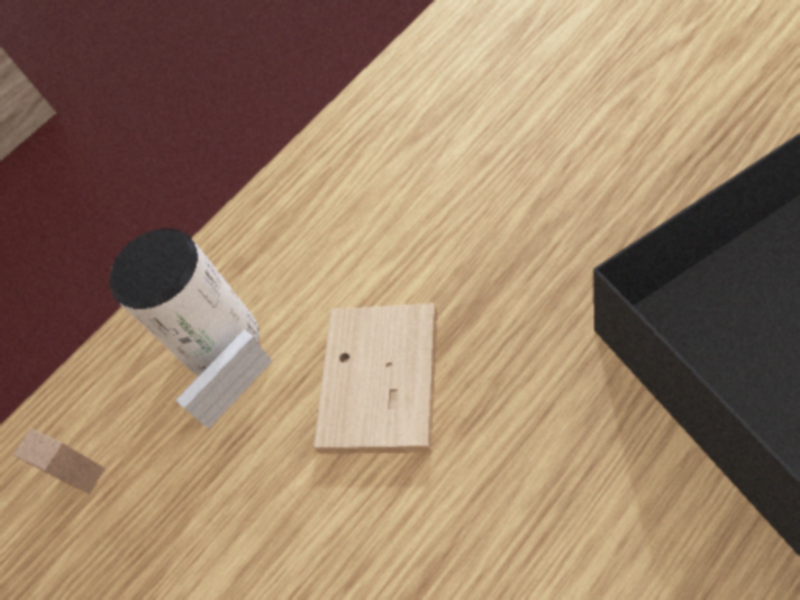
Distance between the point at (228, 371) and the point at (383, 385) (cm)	11.7
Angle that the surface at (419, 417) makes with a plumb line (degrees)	89
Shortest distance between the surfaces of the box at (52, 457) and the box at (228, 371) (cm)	8.1
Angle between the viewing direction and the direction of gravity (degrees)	33
